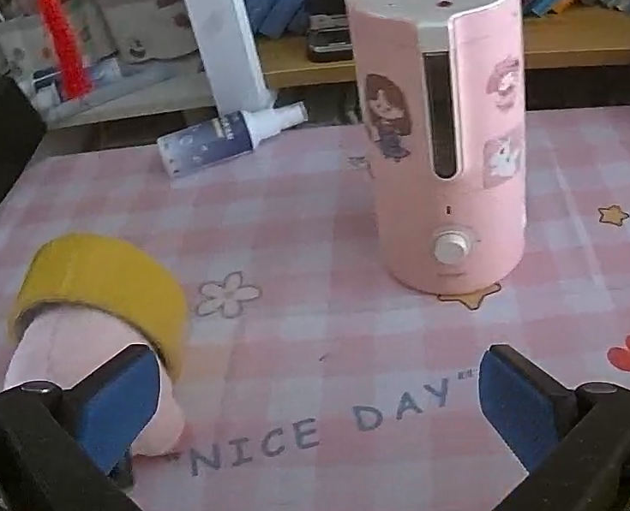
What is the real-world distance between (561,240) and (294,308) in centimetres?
16.5

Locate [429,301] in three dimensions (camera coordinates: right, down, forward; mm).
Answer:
(63, 26, 351)

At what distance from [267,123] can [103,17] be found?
29.9cm

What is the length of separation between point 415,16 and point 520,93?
0.073m

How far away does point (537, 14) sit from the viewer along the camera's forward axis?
513 mm

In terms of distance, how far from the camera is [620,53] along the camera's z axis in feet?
1.501

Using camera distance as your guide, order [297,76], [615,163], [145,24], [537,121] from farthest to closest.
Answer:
[145,24] → [297,76] → [537,121] → [615,163]

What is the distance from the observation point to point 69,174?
52.9 centimetres

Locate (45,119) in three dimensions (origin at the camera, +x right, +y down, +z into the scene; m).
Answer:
(-0.274, -0.135, 0.603)

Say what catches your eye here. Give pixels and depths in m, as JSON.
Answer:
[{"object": "pink humidifier", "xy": [447, 132], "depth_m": 0.277}, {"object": "spray bottle", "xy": [219, 140], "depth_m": 0.480}]

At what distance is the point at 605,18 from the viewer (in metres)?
0.493

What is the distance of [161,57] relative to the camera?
654 mm

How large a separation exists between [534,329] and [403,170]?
0.359 ft

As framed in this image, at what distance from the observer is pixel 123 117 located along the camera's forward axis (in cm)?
60.9

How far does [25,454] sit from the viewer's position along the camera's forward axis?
0.229 feet

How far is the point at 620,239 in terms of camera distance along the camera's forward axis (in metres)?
0.357

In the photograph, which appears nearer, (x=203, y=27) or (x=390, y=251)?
(x=390, y=251)

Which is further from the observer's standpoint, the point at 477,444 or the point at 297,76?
the point at 297,76
